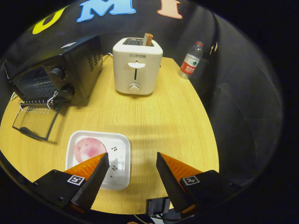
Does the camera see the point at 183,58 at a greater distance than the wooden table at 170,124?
Yep.
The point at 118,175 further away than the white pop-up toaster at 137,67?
Nope.
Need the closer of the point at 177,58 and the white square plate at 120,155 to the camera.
white square plate at 120,155
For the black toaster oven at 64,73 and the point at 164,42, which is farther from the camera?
point at 164,42
